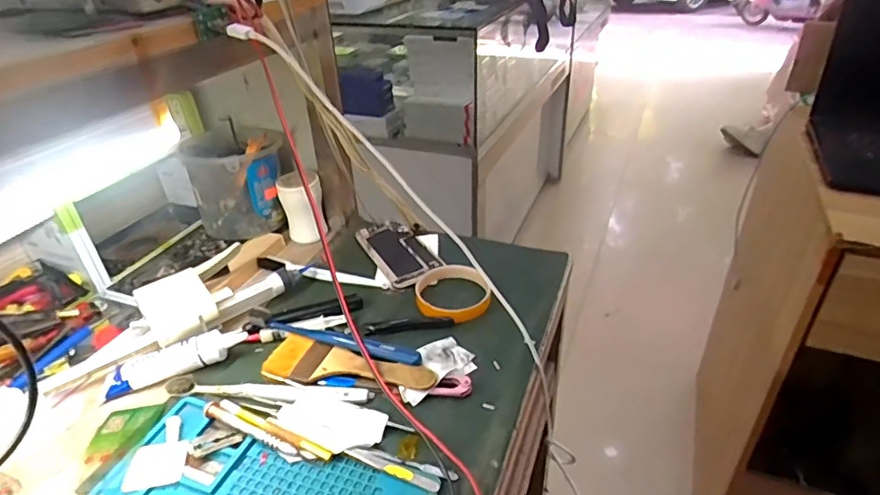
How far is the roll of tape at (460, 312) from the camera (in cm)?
57.7
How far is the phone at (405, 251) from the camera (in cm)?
66.7
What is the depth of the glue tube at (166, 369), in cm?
50.1
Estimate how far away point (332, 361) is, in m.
0.483
